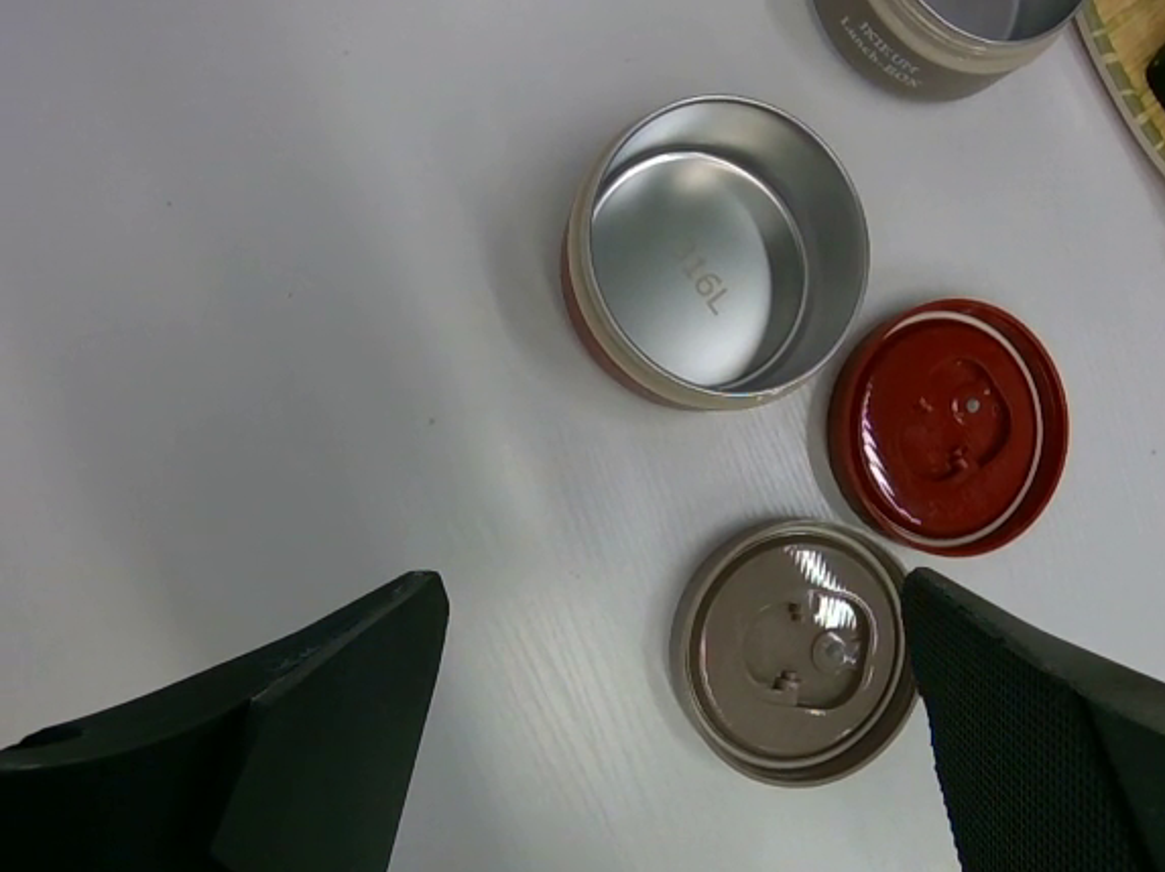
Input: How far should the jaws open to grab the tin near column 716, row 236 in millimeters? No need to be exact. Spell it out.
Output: one hundred twelve millimetres
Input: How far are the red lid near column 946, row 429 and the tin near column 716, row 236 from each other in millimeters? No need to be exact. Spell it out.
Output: one hundred thirty-nine millimetres
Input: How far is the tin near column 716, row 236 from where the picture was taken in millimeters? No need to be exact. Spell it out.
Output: three hundred thirty-three millimetres
